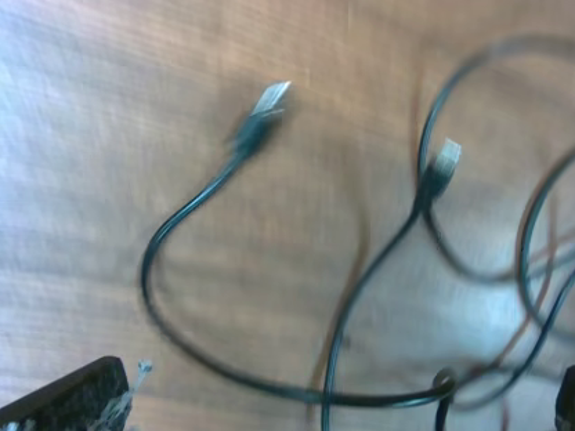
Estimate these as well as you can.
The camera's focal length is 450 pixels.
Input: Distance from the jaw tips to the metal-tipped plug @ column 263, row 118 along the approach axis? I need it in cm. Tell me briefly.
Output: Something like 10.9cm.
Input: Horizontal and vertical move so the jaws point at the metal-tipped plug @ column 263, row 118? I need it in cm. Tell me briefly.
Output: Roughly 3.3cm to the left and 3.3cm up.
